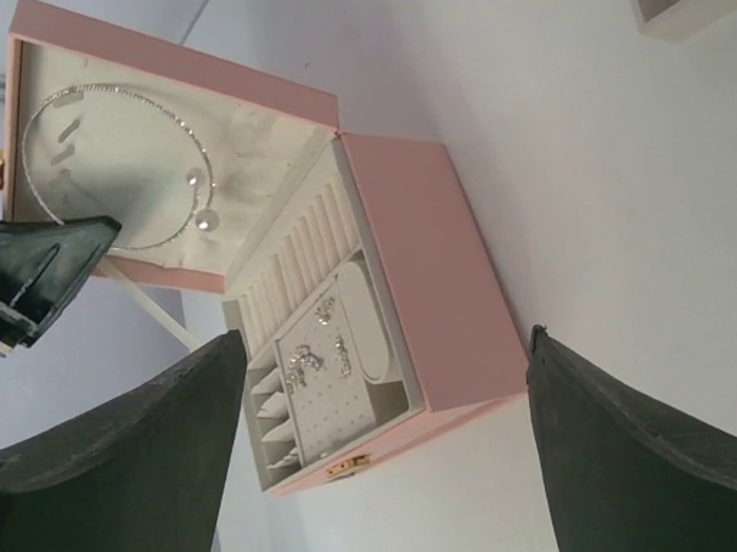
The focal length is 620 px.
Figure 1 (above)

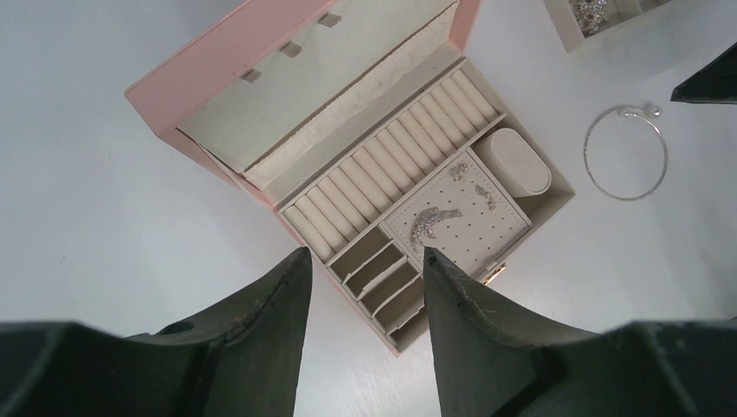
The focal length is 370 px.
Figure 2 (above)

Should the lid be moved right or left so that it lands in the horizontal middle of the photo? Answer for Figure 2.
left

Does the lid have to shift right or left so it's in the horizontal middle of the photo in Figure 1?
right

